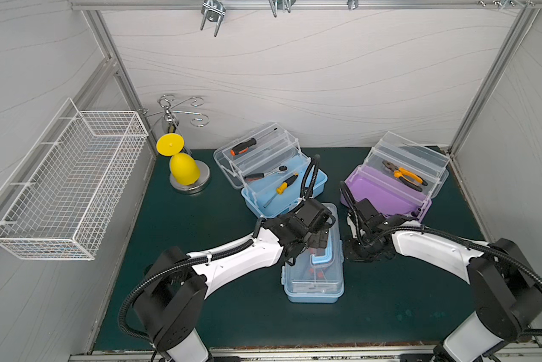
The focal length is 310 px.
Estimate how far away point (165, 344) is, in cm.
44.2
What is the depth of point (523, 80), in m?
0.92
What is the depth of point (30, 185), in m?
0.62
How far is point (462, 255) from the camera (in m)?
0.51
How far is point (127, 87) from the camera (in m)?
1.01
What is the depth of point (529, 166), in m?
0.86
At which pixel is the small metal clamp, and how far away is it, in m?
(353, 0), 0.798 m
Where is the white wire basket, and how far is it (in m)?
(68, 196), 0.700 m
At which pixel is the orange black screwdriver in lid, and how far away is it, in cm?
(242, 148), 103.0 cm
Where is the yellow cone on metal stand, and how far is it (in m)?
(187, 175), 0.971 m
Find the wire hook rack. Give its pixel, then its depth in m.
(167, 113), 0.917 m
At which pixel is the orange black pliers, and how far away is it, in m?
(409, 178), 1.066 m
